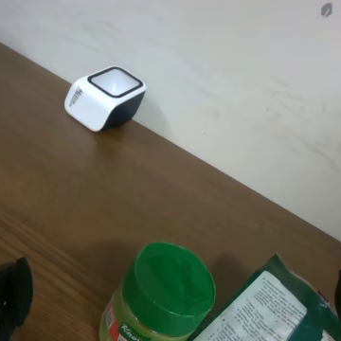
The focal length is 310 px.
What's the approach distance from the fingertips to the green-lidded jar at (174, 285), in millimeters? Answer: approx. 89 mm
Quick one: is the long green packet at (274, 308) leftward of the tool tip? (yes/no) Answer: no
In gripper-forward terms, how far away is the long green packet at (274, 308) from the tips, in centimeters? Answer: approx. 12.6 cm
